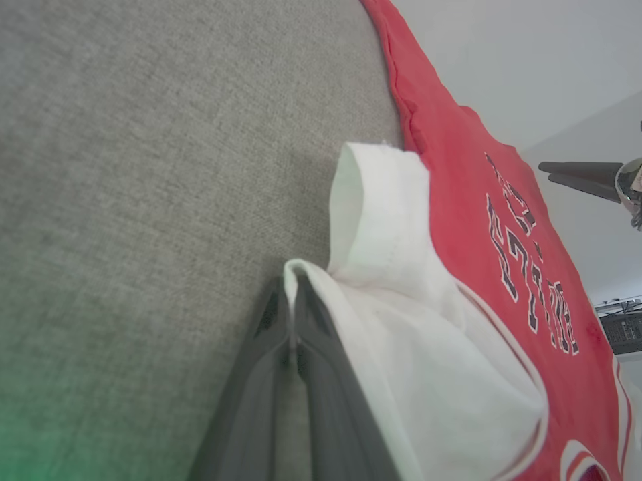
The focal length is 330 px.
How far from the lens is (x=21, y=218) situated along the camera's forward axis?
59 millimetres

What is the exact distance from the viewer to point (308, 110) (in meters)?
0.126

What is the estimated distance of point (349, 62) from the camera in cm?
16.4

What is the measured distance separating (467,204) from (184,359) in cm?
16.8

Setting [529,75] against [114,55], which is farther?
[529,75]

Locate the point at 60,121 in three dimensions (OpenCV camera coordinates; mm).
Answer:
(-59, -27, 67)

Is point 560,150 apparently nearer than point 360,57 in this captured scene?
No

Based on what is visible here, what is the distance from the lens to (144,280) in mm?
71

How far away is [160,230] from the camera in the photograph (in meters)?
0.076

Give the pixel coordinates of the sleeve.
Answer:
(397,268)

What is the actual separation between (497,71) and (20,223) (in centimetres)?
65.1

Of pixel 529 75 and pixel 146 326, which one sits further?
pixel 529 75

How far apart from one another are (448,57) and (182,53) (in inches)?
21.43

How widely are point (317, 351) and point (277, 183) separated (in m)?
0.055

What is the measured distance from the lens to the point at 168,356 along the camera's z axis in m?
0.071

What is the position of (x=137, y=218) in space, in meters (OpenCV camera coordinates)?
(-0.043, -0.005, 0.073)

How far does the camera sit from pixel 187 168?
8.5 centimetres

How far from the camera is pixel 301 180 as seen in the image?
11.2 centimetres
